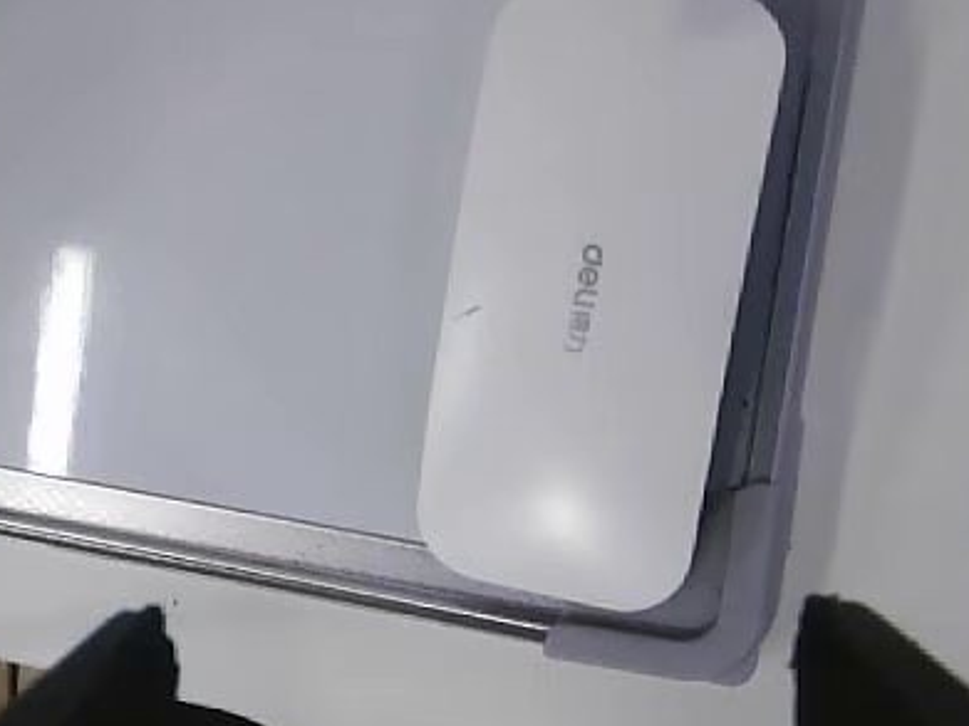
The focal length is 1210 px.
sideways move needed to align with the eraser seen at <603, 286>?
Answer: right: 2.9 centimeters
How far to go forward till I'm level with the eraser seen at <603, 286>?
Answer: 14.2 centimeters
